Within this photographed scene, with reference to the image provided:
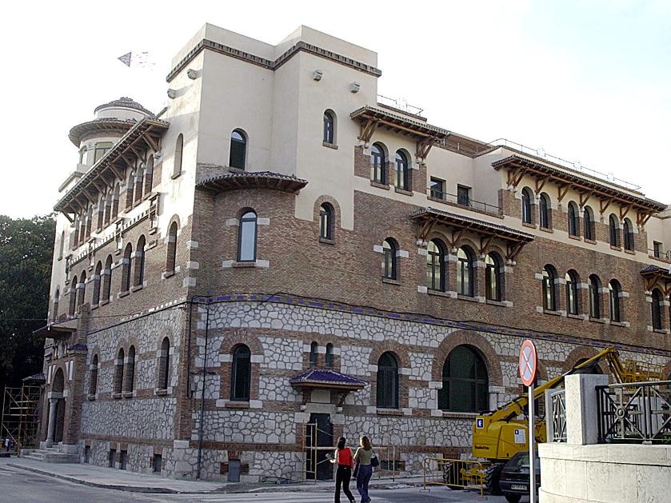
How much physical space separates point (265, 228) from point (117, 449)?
439 inches

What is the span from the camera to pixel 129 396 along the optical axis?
30.0m

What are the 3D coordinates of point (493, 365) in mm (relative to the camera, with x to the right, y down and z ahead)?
(6332, 4599, 30912)

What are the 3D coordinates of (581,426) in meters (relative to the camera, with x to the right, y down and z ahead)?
(3.63, 2.59, 11.40)

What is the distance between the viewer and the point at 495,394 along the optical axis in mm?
30712

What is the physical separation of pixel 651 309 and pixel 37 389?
3573 centimetres

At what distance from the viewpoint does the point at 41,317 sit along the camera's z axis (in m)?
49.8

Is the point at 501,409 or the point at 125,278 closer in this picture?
the point at 501,409

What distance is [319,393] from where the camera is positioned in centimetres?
2575

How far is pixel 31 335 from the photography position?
48737 mm

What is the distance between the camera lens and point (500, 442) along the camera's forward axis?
895 inches

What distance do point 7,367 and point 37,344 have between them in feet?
7.70

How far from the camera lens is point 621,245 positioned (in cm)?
3736

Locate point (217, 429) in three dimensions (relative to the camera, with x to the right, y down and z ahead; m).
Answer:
(-3.85, 5.84, 24.95)

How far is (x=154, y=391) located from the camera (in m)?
27.4

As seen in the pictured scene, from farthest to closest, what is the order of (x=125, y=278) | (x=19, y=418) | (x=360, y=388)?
(x=19, y=418) > (x=125, y=278) > (x=360, y=388)

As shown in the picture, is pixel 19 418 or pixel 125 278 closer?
pixel 125 278

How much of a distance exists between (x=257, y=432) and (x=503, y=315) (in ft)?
40.3

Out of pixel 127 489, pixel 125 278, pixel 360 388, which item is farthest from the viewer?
pixel 125 278

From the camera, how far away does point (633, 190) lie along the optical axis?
126ft

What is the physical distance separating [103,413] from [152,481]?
32.4 feet

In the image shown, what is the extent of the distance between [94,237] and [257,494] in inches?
813

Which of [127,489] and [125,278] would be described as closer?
[127,489]
